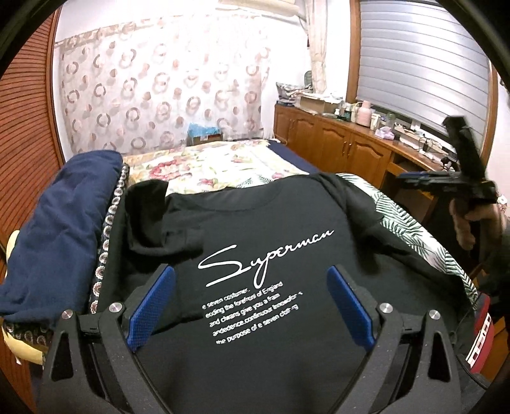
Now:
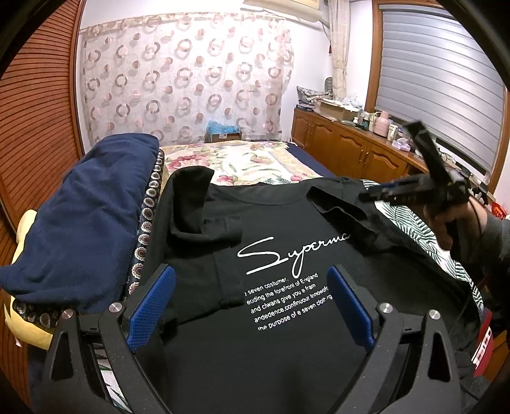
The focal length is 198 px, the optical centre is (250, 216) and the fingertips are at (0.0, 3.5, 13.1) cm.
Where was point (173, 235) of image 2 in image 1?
[133, 251]
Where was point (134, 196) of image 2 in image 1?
[93, 217]
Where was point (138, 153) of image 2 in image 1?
[99, 172]
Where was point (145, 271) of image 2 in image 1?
[104, 289]
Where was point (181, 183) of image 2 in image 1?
[142, 197]
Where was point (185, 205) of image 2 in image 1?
[146, 219]
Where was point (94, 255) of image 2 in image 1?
[59, 277]
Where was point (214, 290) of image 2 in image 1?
[174, 304]
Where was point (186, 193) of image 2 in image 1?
[148, 206]
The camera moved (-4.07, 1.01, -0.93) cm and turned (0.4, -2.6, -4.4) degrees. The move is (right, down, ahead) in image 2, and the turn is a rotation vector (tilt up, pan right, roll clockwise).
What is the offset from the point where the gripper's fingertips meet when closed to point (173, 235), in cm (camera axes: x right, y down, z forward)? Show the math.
Same point in image 1: (133, 251)
Lens distortion: too large to triangulate
Estimated depth: about 21.1 cm
Right of the camera: about -8.6 cm
Down from the camera: about 2.1 cm
Offset = (right, down, depth) - fingertips = (-8.6, 2.1, 21.1) - (0.0, 3.5, 13.1) = (-8.6, -1.4, 8.0) cm
Would closing now pinch that exact spot? no
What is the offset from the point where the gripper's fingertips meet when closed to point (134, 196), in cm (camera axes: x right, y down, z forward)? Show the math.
Same point in image 1: (93, 217)
Lens distortion: too large to triangulate
Estimated depth: about 18.4 cm
Right of the camera: about -12.3 cm
Down from the camera: about -2.1 cm
Offset = (right, down, depth) - fingertips = (-12.3, -2.1, 18.4) - (0.0, 3.5, 13.1) = (-12.3, -5.6, 5.3) cm
Would closing now pinch that exact spot? no
